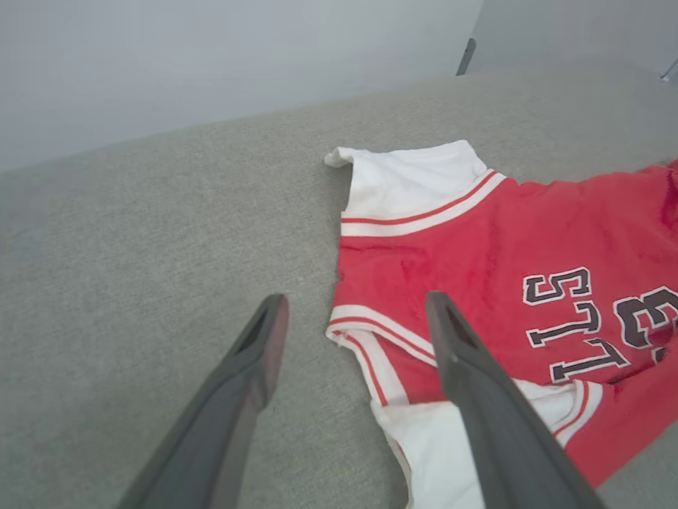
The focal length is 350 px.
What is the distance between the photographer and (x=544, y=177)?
1.063 ft

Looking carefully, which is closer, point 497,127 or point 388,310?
point 388,310

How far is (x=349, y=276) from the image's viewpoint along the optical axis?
0.237 m

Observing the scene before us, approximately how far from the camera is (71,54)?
0.396 m

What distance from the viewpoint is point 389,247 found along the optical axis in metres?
0.249

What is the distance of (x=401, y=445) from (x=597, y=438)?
0.126 metres

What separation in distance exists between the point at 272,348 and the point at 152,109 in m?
0.515

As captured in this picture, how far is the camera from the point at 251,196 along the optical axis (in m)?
0.287

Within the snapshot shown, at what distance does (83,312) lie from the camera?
0.762 ft

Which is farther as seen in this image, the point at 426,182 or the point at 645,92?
the point at 645,92

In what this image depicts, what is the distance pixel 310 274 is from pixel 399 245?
0.067 m

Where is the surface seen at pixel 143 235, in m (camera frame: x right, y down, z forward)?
(-0.144, -0.014, 0.264)

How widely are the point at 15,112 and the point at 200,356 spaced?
1.424 feet

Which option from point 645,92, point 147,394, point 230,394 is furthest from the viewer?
point 645,92

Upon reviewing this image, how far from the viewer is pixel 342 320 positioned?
0.222 meters

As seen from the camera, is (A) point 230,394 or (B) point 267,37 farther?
(B) point 267,37

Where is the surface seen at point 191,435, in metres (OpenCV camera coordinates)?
(-0.026, 0.032, 0.064)

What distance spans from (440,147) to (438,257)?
0.119 meters

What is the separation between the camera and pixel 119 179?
29.6 centimetres

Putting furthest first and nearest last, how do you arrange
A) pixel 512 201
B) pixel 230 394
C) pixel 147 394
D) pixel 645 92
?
pixel 645 92 > pixel 512 201 > pixel 147 394 > pixel 230 394

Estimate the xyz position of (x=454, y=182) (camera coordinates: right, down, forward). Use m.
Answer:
(0.098, -0.061, 0.288)

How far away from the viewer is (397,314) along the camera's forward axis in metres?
0.228

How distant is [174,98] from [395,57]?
35.1 centimetres
